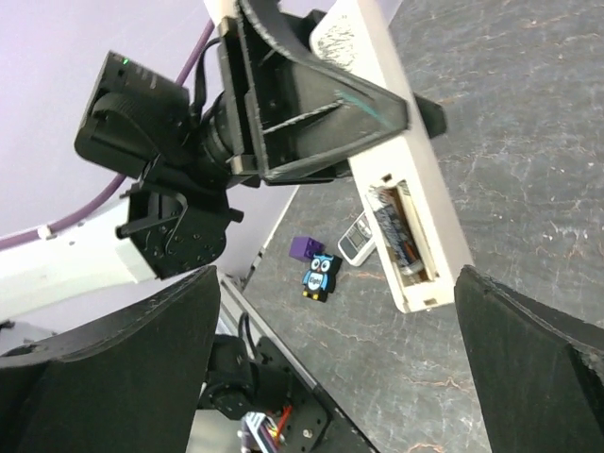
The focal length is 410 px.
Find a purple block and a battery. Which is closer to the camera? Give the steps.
Purple block: pixel (306, 245), depth ≈ 62.3 cm
Battery: pixel (392, 226), depth ≈ 18.2 cm
Depths: 18.2 < 62.3
Closer to the camera: battery
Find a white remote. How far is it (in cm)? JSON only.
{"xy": [356, 244], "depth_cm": 57.0}
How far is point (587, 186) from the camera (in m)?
0.399
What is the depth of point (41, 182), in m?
0.594
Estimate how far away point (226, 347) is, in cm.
49.5
